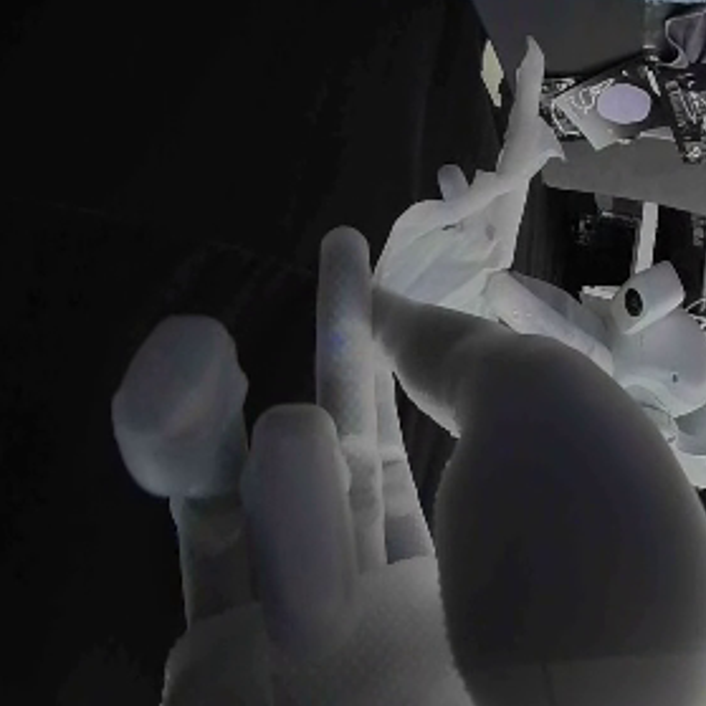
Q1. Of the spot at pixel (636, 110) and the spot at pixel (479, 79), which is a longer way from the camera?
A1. spot at pixel (479, 79)

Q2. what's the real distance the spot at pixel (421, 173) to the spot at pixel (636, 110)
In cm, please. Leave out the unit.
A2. 53.0

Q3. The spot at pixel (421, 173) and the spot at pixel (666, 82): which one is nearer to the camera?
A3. spot at pixel (666, 82)

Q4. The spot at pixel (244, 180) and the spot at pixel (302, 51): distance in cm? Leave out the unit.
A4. 21.2

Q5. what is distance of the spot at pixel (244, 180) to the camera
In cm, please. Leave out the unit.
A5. 50.4

